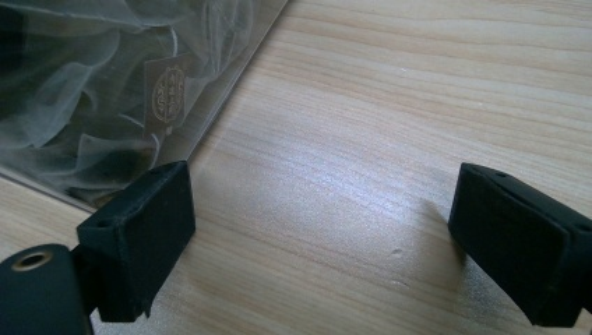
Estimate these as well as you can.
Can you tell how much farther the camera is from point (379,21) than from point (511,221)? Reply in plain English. 7.3 centimetres behind.
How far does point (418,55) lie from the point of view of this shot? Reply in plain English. It's roughly 13.2 centimetres from the lens.
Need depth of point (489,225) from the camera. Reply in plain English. The depth is 7.4 centimetres.
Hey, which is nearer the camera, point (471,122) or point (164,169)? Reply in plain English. Point (164,169) is closer to the camera.
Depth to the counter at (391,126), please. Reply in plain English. The camera is 11.6 centimetres from the counter at (391,126).
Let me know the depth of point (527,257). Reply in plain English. 6.4 centimetres, roughly.
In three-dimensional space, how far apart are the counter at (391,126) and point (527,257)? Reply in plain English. About 6.4 centimetres.
